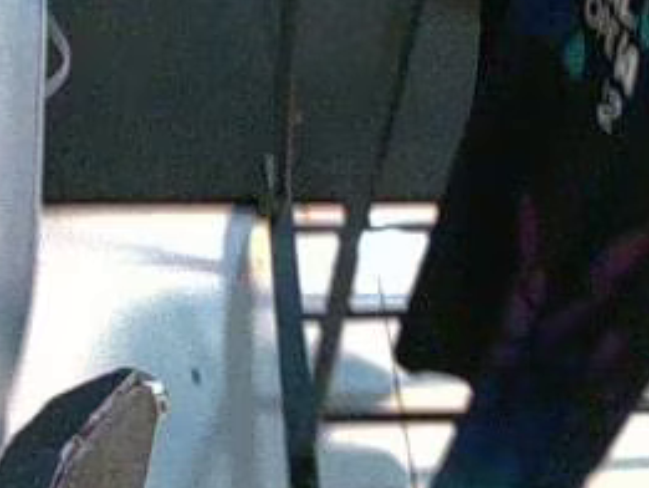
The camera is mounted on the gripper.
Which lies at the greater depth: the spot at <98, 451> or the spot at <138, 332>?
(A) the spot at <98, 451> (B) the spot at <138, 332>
B
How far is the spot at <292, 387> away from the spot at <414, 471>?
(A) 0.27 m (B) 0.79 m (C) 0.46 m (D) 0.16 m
D
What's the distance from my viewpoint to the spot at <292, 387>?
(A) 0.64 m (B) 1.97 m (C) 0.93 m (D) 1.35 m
C
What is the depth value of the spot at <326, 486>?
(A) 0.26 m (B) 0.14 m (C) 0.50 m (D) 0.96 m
D
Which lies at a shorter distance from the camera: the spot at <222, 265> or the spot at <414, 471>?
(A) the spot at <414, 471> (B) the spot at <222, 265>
A
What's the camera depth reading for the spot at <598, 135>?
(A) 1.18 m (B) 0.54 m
B
